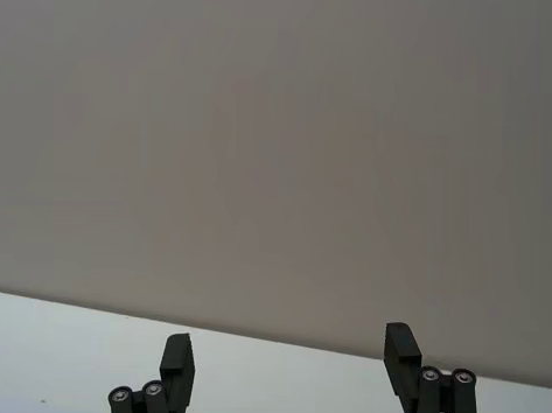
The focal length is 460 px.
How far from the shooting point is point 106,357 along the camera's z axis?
40.5 centimetres

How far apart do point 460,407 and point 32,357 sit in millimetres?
388

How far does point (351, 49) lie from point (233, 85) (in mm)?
98

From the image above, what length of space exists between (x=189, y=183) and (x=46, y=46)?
16.9 cm

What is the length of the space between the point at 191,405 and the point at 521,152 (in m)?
0.33

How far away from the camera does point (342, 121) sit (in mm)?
372

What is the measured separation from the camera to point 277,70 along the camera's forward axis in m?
0.37

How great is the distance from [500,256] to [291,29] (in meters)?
0.26

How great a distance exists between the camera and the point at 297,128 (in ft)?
1.25

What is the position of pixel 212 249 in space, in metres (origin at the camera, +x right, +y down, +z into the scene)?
(-0.060, 0.041, 0.439)

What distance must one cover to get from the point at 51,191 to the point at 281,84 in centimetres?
25.1

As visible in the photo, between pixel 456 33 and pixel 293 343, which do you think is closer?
pixel 456 33

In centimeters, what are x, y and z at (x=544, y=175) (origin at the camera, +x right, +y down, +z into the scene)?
(21.5, -2.5, 36.4)

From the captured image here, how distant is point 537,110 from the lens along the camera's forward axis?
0.35 meters

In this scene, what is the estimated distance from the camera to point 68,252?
47.1 cm

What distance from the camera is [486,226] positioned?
0.39 metres

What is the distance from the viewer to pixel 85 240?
462 mm

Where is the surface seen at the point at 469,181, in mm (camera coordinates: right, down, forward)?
(159, -21, 376)

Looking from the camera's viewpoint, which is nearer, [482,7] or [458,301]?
[482,7]

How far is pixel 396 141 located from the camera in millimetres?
372

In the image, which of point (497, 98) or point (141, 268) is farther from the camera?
point (141, 268)
